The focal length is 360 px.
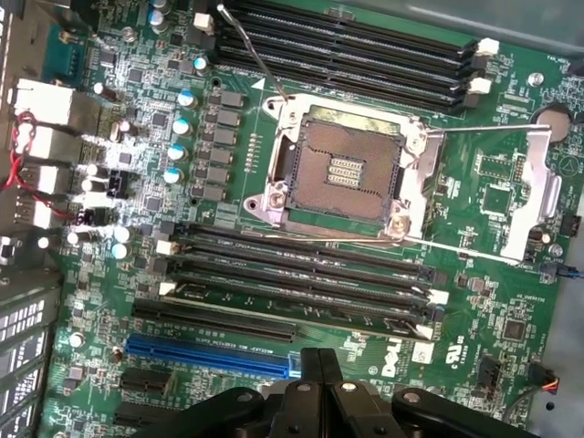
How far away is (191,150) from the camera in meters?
0.201

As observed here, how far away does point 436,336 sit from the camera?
0.709 feet

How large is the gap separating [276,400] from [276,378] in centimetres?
10.4

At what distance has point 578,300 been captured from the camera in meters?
0.223

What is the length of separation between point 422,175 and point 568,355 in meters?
0.156

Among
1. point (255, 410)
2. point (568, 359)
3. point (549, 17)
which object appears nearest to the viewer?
point (255, 410)

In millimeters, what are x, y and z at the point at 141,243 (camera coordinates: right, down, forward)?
(-85, 11, 203)

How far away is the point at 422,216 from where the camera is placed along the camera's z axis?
19.5cm

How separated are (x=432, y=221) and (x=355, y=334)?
0.081 metres

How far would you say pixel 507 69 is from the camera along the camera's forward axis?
8.22 inches

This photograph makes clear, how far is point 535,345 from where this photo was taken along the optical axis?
22.0 centimetres

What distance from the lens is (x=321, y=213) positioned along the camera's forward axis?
0.678ft

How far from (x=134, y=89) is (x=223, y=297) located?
0.408 ft

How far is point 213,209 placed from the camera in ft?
0.670

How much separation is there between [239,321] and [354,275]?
7.0 centimetres

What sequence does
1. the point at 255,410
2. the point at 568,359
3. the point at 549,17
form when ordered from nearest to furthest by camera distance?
the point at 255,410 → the point at 549,17 → the point at 568,359

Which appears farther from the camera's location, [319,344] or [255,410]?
[319,344]

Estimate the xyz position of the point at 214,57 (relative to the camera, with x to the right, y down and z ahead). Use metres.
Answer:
(-0.041, -0.090, 0.194)

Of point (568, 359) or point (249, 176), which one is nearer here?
point (249, 176)

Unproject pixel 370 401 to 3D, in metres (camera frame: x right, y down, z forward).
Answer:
(0.022, 0.048, 0.097)

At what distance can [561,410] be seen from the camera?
23.5 cm

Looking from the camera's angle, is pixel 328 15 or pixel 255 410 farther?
pixel 328 15

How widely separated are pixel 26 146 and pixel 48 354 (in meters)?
0.118
